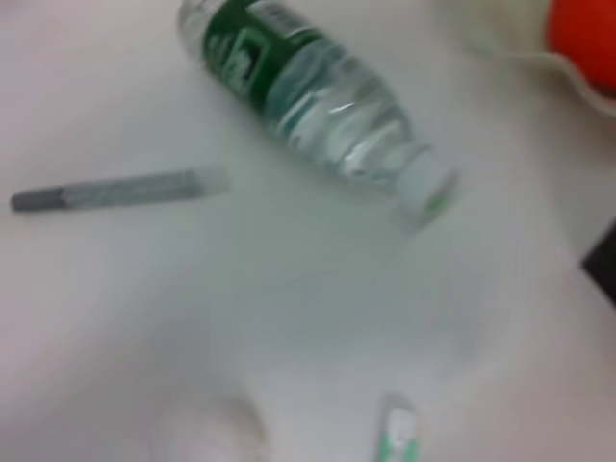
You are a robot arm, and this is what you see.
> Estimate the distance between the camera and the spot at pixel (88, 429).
roughly 30.2 cm
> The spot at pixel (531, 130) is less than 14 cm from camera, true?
nope
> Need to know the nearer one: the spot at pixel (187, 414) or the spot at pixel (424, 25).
the spot at pixel (187, 414)
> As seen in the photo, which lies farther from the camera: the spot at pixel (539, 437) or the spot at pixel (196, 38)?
the spot at pixel (196, 38)
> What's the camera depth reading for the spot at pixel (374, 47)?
roughly 36.1 cm
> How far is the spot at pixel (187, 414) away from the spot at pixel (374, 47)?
roughly 23.9 cm
